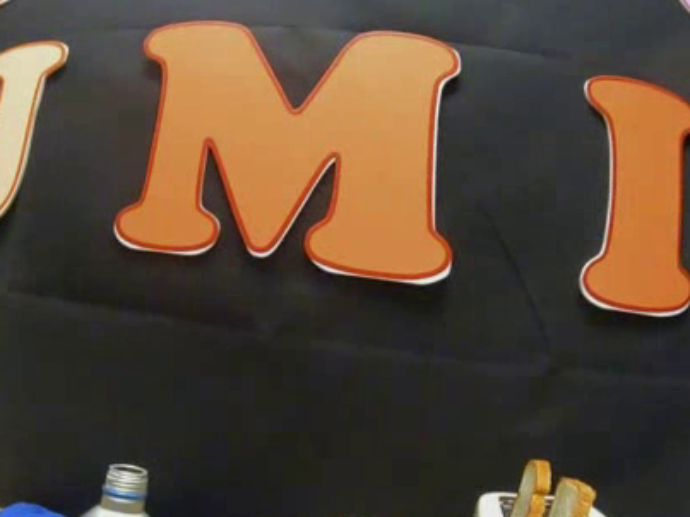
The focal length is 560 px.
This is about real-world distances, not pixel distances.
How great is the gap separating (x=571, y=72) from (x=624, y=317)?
293 millimetres

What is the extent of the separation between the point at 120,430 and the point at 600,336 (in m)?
0.50

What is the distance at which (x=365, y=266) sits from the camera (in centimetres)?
51.3

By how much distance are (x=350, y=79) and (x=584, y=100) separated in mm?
260

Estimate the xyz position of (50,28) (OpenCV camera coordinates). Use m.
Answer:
(-0.356, -0.355, 0.584)

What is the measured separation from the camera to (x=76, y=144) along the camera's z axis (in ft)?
1.78

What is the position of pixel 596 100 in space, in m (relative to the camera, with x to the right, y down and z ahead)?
(0.288, -0.193, 0.535)

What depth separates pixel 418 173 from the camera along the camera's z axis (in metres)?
0.53

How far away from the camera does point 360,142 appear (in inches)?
20.91

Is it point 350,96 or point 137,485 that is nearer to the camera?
point 137,485

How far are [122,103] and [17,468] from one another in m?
0.49

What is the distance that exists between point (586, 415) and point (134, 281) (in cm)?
48.3

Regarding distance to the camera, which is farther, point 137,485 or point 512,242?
point 512,242

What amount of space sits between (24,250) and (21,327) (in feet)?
0.33

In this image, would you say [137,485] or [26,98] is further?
[26,98]

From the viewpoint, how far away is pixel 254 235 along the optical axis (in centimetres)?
52.0

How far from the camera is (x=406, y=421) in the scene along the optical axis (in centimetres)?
50.6

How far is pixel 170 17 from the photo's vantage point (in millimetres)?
577

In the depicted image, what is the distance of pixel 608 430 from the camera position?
1.603 ft

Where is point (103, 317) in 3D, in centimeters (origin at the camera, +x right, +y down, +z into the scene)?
(-24.5, 6.8, 51.9)

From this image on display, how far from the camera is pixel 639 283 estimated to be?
494 millimetres
